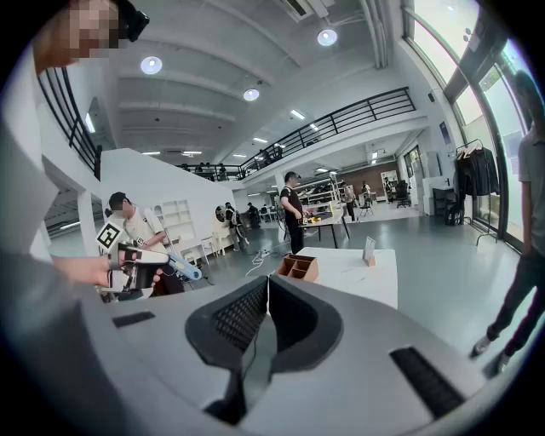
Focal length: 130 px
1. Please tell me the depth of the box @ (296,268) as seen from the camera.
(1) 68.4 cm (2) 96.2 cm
1
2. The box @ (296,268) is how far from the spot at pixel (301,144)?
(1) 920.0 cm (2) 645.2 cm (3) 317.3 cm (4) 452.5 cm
4
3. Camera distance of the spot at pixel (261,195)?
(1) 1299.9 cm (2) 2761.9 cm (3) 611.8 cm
3
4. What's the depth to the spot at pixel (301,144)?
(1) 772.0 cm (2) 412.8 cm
2
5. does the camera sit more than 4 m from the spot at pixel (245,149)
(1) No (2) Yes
2
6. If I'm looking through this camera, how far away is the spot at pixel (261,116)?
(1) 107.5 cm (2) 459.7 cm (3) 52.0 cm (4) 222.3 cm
2
